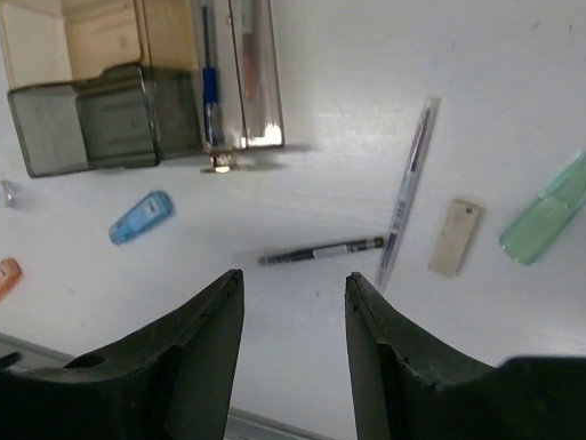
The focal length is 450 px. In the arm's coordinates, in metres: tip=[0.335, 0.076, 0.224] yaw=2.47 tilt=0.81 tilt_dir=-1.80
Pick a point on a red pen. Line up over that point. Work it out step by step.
Red pen: at (246, 63)
Spot straight below the gripper: (420, 209)
Gap right in the image ≈ -0.143 m
Gap up in the image ≈ 0.114 m
Image right, in the arm's axes = (cos(yaw), sin(yaw)) = (cos(2.47), sin(2.47)) = (-0.783, 0.622)
Image up, in the arm's axes = (-sin(yaw), cos(yaw)) = (-0.622, -0.783)
Move = gap right × image right + gap up × image up = -0.143 × (-0.783, 0.622) + 0.114 × (-0.622, -0.783) = (0.041, -0.178) m
Target = tip + move = (0.335, 0.076) + (0.041, -0.178) = (0.376, -0.102) m
Distance to move = √(0.041² + (-0.178)²) = 0.183 m
Lined up before the move (within 0.02 m)? 0.183 ≥ 0.02, so no
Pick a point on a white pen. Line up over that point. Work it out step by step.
White pen: at (406, 197)
Spot straight below the gripper: (420, 209)
Gap right in the image ≈ -0.011 m
Gap up in the image ≈ 0.009 m
Image right, in the arm's axes = (cos(yaw), sin(yaw)) = (cos(2.47), sin(2.47)) = (-0.783, 0.622)
Image up, in the arm's axes = (-sin(yaw), cos(yaw)) = (-0.622, -0.783)
Move = gap right × image right + gap up × image up = -0.011 × (-0.783, 0.622) + 0.009 × (-0.622, -0.783) = (0.003, -0.014) m
Target = tip + move = (0.335, 0.076) + (0.003, -0.014) = (0.338, 0.062) m
Distance to move = √(0.003² + (-0.014)²) = 0.014 m
Lined up before the move (within 0.02 m)? 0.014 < 0.02, so yes
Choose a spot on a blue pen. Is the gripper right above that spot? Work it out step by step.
Blue pen: at (213, 122)
Spot straight below the gripper: (420, 209)
Gap right in the image ≈ -0.177 m
Gap up in the image ≈ 0.067 m
Image right, in the arm's axes = (cos(yaw), sin(yaw)) = (cos(2.47), sin(2.47)) = (-0.783, 0.622)
Image up, in the arm's axes = (-sin(yaw), cos(yaw)) = (-0.622, -0.783)
Move = gap right × image right + gap up × image up = -0.177 × (-0.783, 0.622) + 0.067 × (-0.622, -0.783) = (0.097, -0.163) m
Target = tip + move = (0.335, 0.076) + (0.097, -0.163) = (0.432, -0.087) m
Distance to move = √(0.097² + (-0.163)²) = 0.190 m
Lined up (within 0.02 m)? 0.190 ≥ 0.02, so no
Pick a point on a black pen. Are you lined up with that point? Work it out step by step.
Black pen: at (331, 249)
Spot straight below the gripper: (420, 209)
Gap right in the image ≈ -0.070 m
Gap up in the image ≈ -0.037 m
Image right, in the arm's axes = (cos(yaw), sin(yaw)) = (cos(2.47), sin(2.47)) = (-0.783, 0.622)
Image up, in the arm's axes = (-sin(yaw), cos(yaw)) = (-0.622, -0.783)
Move = gap right × image right + gap up × image up = -0.070 × (-0.783, 0.622) + (-0.037) × (-0.622, -0.783) = (0.078, -0.015) m
Target = tip + move = (0.335, 0.076) + (0.078, -0.015) = (0.413, 0.061) m
Distance to move = √(0.078² + (-0.015)²) = 0.079 m
Lined up (within 0.02 m)? 0.079 ≥ 0.02, so no
